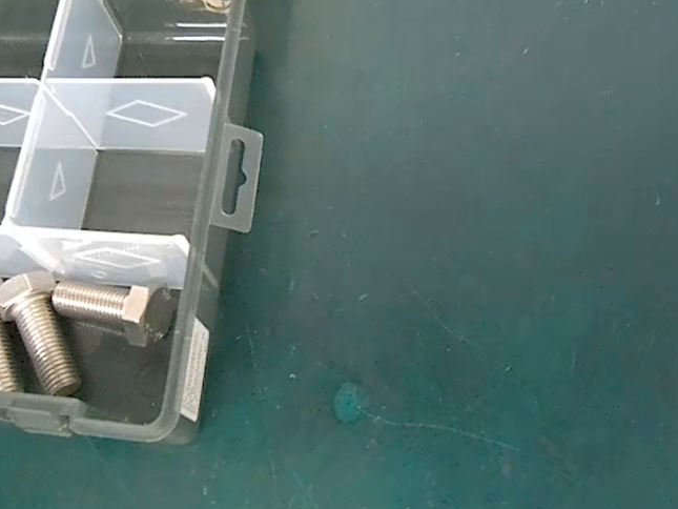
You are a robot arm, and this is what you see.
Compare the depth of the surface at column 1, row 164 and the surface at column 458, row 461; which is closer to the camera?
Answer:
The surface at column 458, row 461.
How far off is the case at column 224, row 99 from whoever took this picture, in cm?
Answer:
29.5 centimetres.
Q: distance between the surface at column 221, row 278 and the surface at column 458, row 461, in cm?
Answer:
12.7 centimetres.
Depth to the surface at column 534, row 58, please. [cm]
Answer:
34.7 centimetres.
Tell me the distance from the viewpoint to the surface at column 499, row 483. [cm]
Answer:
27.8 centimetres.
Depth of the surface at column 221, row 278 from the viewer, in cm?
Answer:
32.0 centimetres.
